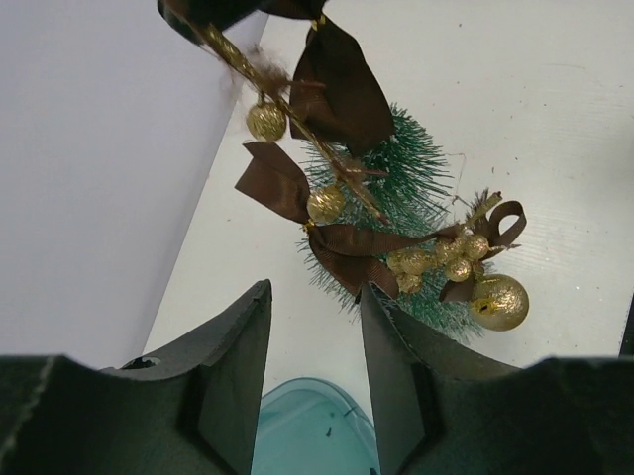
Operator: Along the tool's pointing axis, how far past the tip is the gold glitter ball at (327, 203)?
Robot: 4.6 cm
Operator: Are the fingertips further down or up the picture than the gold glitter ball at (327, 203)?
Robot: down
